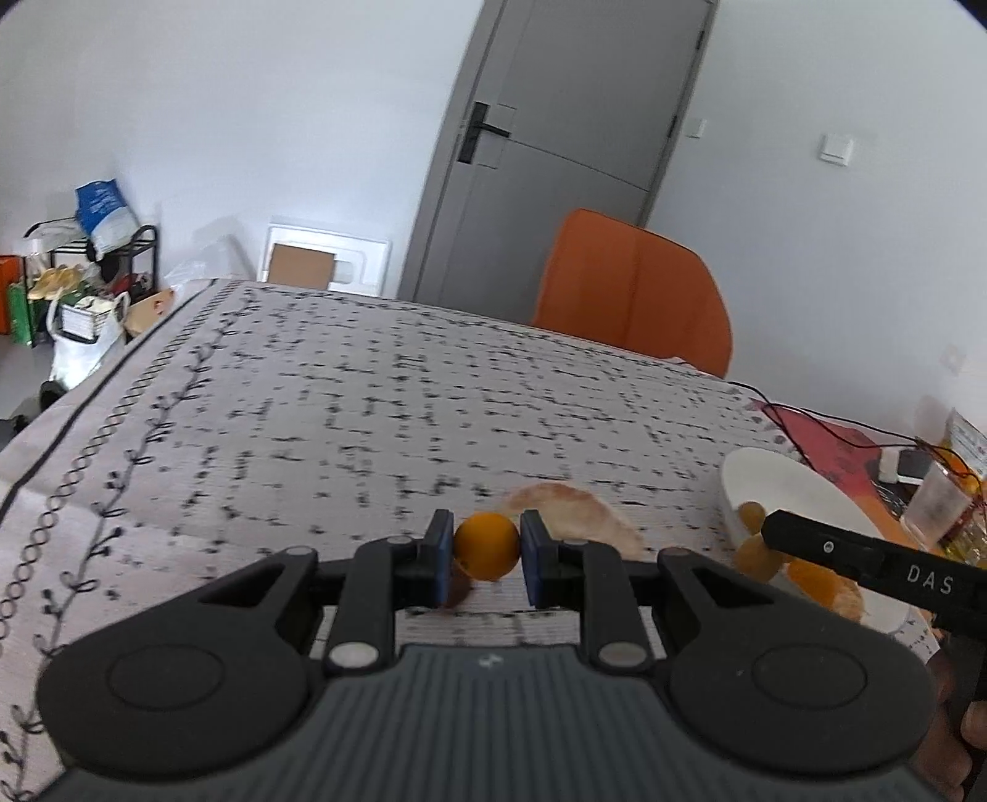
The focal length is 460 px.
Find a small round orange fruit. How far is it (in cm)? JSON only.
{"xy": [486, 546], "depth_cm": 12.8}
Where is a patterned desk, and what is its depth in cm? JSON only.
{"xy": [371, 395], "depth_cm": 31.6}
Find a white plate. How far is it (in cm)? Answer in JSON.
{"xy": [796, 488], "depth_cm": 34.2}
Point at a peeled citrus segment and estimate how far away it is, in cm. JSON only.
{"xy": [577, 512], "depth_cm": 25.2}
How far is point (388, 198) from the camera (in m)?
1.488
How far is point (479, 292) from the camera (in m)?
1.739
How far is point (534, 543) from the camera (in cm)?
11.3
